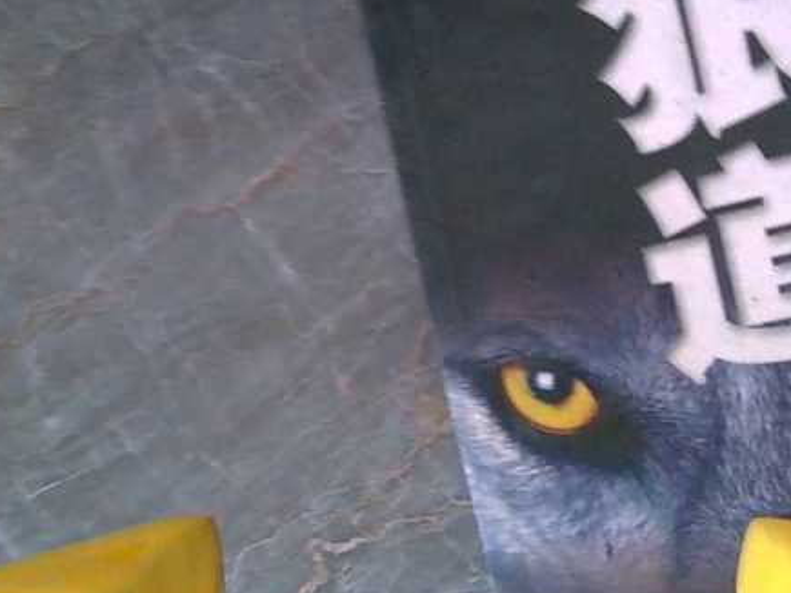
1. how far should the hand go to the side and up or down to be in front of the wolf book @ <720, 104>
Right by 0.047 m, up by 0.043 m
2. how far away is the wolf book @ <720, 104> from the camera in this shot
0.140 m
